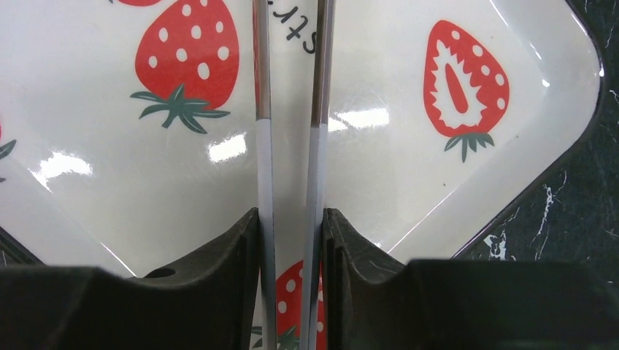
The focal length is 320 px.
### Please determine whether the surface at (x=229, y=268) is closer to the camera than the surface at (x=156, y=79). Answer yes or no.
yes

### Please determine whether the surface at (x=511, y=153) is closer to the camera than the surface at (x=259, y=232). Answer yes or no.
no

### need distance the surface at (x=229, y=268) to the surface at (x=156, y=79)
Give it in inches.
4.3 inches

### Work out how far the surface at (x=365, y=83) is from the camera's viewpoint. Give it in inches.
6.1 inches

### How far from the camera would you say the surface at (x=225, y=35) is, in inches?
5.8 inches

### Looking at this photo, what's the depth of the surface at (x=304, y=302), in inches?
5.9 inches

### If I drew a straight line from the surface at (x=365, y=83) to the surface at (x=304, y=302), how long would it be, in inches?
4.3 inches

